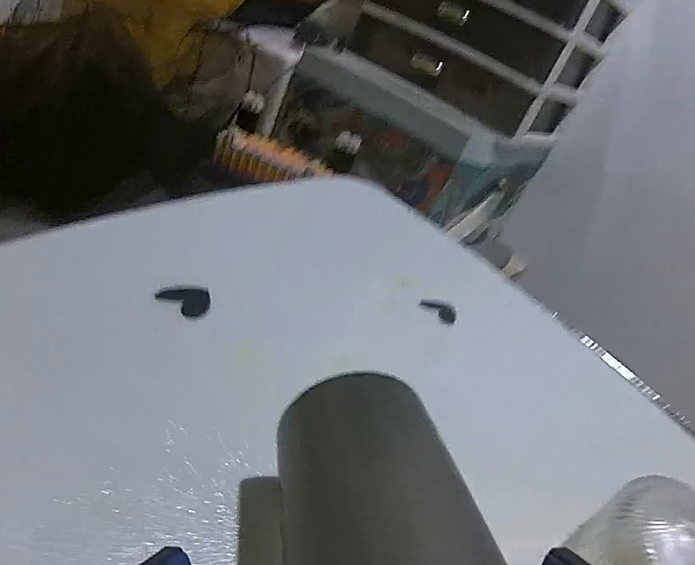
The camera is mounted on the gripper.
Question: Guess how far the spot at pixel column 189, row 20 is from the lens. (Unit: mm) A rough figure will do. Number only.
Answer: 933

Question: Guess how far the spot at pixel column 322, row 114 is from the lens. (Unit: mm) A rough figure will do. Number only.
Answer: 914

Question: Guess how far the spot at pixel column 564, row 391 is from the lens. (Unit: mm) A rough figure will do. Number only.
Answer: 370

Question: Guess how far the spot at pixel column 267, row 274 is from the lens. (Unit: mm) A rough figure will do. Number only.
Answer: 361

